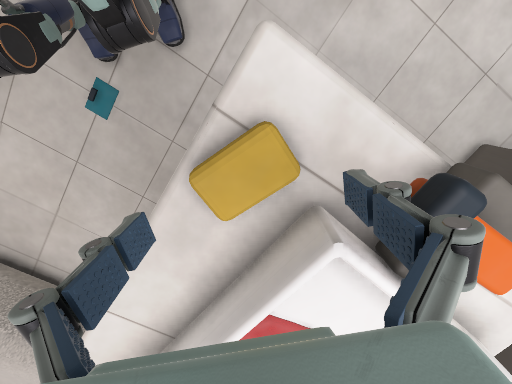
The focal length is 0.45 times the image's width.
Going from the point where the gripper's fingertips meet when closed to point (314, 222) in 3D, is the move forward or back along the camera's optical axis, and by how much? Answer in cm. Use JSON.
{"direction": "forward", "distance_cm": 7.1}

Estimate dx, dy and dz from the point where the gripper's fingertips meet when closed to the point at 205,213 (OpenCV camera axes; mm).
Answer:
(-49, 13, 100)

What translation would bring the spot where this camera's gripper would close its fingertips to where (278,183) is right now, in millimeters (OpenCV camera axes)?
(29, -19, 60)

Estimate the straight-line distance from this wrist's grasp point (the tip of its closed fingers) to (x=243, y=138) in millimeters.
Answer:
76

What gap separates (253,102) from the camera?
8.97 inches

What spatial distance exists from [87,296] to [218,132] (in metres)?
0.171

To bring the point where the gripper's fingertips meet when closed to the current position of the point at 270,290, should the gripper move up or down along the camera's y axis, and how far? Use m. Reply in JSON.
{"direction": "down", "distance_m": 0.082}

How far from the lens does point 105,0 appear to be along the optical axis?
398 mm

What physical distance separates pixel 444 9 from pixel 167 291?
4.058 feet

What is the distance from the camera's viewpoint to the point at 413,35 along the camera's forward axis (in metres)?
0.889

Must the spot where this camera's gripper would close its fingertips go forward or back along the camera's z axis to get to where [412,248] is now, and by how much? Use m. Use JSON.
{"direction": "back", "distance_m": 0.072}

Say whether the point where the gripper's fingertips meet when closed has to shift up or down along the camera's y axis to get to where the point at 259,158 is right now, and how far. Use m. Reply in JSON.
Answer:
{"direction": "up", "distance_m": 0.041}

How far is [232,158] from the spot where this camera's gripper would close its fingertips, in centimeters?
6.6

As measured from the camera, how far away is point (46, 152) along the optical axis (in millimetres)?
1010

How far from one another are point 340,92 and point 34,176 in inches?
52.13

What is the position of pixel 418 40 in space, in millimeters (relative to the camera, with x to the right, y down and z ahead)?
(603, -562, 896)

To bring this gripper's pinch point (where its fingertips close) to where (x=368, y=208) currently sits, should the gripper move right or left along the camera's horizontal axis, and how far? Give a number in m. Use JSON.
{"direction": "right", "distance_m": 0.070}

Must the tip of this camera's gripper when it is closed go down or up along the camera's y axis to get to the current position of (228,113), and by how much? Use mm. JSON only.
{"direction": "up", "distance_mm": 86}

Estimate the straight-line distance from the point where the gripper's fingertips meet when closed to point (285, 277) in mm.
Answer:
92

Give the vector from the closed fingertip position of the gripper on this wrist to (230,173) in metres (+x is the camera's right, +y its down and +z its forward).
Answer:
(-0.016, -0.028, 0.054)
